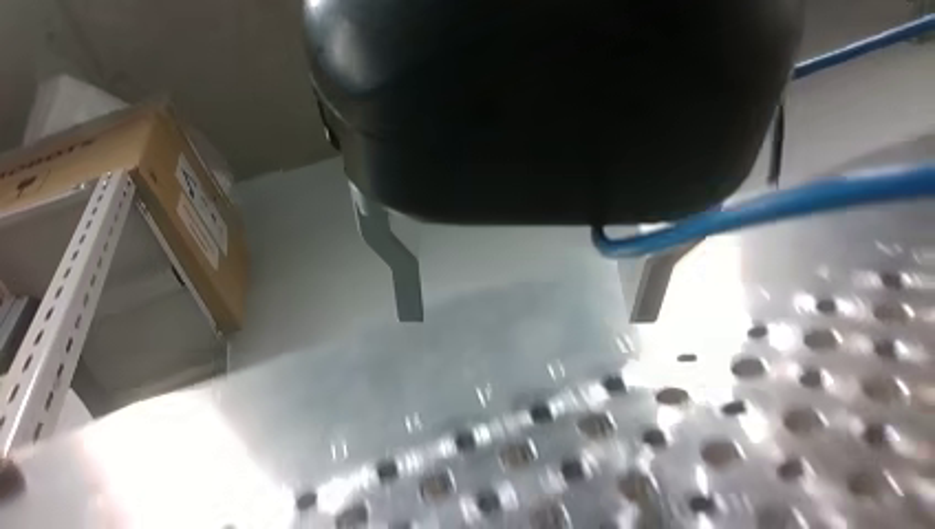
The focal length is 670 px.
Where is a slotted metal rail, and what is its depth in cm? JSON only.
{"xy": [60, 298], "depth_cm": 82.6}
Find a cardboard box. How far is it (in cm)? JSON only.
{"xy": [155, 199], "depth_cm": 121.0}
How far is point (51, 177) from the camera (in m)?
1.232
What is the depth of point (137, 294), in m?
1.279
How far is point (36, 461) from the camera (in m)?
0.194
